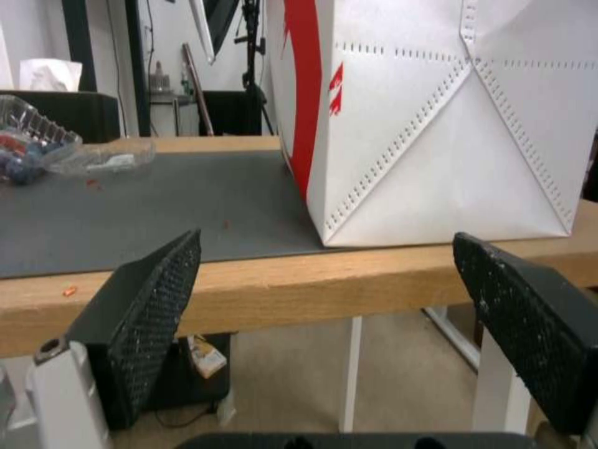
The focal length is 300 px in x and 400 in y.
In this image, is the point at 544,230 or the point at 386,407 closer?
the point at 544,230

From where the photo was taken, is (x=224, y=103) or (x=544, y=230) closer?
(x=544, y=230)

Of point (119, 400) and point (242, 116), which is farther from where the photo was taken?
point (242, 116)

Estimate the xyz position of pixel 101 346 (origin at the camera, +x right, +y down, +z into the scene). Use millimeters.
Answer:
(-44, 20, 65)

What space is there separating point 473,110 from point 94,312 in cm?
21.5

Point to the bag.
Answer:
(448, 137)

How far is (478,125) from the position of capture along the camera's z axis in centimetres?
19.7

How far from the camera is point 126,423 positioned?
0.071 metres

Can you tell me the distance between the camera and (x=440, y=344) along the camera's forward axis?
1.517m

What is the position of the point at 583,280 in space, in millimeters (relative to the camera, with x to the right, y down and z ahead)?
(191, 28, 203)

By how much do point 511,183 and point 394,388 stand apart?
3.998 feet

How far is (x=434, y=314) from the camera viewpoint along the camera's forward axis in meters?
1.675

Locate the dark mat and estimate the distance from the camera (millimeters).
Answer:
(156, 206), 290 millimeters

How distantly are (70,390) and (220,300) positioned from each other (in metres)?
0.105

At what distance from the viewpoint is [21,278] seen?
0.175 m

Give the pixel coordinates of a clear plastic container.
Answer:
(37, 140)

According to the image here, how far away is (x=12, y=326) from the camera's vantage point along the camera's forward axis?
0.495ft

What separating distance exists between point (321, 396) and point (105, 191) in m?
1.049

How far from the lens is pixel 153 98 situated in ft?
5.627

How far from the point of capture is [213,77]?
8.675 ft
